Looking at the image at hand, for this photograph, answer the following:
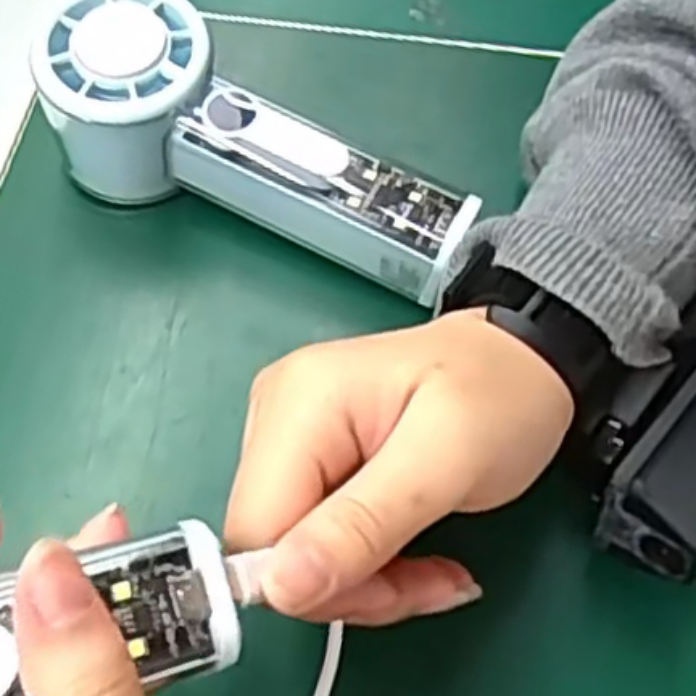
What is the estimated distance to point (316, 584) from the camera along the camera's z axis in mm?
215

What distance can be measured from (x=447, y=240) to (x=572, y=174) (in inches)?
1.64

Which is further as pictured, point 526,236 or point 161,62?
point 161,62

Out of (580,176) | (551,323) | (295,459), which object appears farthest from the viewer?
(580,176)

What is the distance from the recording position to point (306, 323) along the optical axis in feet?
1.101

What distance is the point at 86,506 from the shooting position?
0.305 metres

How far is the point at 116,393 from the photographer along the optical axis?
32.1 cm

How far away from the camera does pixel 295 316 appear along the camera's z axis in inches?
13.21

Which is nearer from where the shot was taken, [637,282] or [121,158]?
[637,282]

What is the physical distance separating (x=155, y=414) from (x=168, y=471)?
0.064 feet

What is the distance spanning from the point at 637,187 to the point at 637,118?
25mm

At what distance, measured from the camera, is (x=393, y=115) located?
0.380 m

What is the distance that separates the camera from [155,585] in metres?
0.205

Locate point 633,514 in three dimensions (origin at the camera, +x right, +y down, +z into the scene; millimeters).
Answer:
(72, 41, 267)

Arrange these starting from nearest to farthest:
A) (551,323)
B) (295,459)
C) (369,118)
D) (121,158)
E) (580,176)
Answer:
1. (295,459)
2. (551,323)
3. (580,176)
4. (121,158)
5. (369,118)

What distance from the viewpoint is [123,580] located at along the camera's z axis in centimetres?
20.3

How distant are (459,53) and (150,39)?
0.447 feet

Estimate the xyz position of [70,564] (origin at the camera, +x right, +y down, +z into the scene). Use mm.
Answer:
(-50, 38, 179)

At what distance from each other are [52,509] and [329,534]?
119mm

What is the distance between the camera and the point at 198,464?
1.024 ft

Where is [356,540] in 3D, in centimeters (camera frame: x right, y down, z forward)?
(0.1, 4.0, 22.0)

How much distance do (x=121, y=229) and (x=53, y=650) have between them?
19.7 cm
